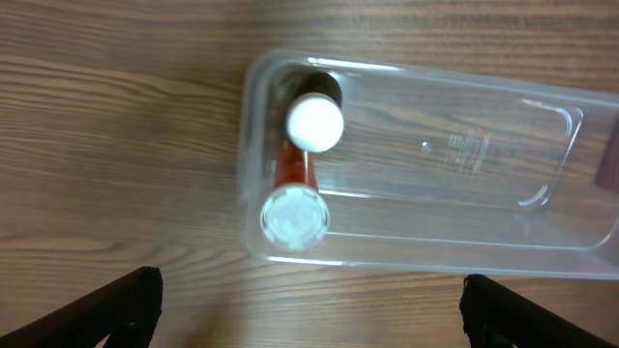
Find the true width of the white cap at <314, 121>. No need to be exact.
3 cm
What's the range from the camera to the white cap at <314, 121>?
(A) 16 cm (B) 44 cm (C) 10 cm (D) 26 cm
A
